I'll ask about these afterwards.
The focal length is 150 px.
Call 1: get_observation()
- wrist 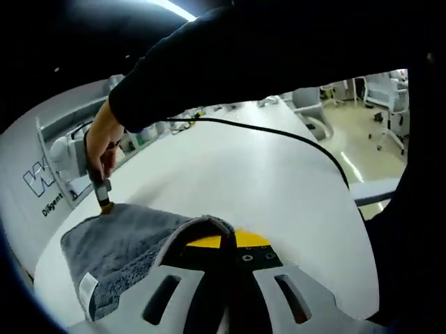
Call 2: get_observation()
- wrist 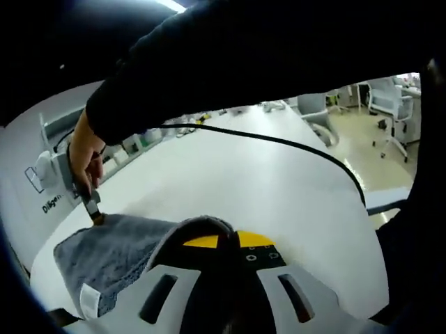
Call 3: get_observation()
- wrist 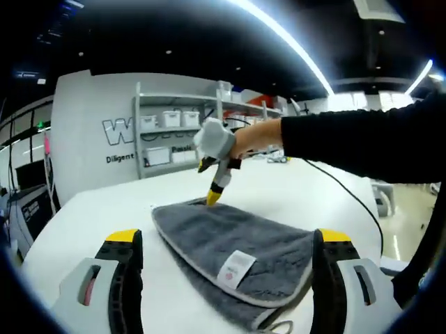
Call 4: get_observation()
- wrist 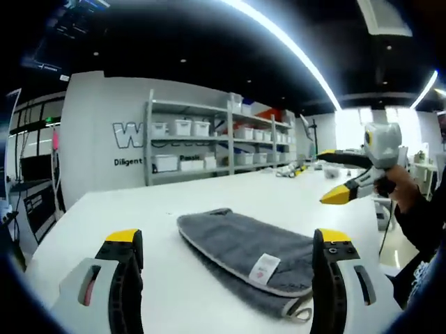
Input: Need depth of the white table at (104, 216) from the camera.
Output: about 38.9 cm
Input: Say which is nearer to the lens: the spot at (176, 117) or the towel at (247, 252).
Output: the towel at (247, 252)
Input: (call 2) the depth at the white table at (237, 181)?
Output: about 22.0 cm
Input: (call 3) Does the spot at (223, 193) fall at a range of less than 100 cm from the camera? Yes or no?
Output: yes
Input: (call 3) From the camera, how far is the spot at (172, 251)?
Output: about 22.7 cm
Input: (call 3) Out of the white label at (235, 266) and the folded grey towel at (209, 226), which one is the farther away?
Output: the folded grey towel
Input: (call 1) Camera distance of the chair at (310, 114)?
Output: about 70.2 cm
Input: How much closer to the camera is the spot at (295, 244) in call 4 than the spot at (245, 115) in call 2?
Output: 57.8 cm
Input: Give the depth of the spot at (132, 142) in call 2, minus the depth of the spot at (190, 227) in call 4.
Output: 231.4 cm
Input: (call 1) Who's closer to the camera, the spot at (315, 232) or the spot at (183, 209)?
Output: the spot at (315, 232)
